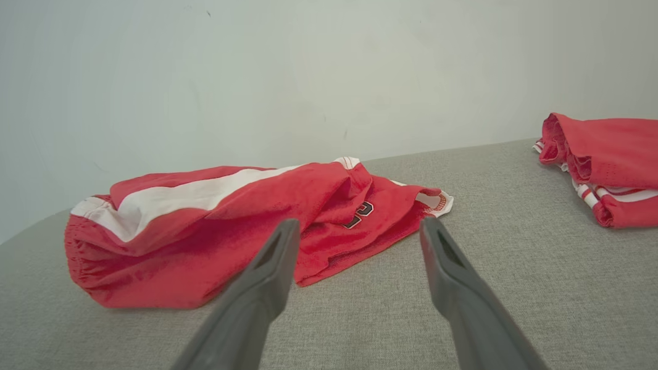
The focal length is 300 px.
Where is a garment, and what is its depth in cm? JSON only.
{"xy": [165, 236], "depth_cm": 22.2}
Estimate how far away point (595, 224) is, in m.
0.240
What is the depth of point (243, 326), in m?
0.068
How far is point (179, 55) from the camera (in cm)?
54.8
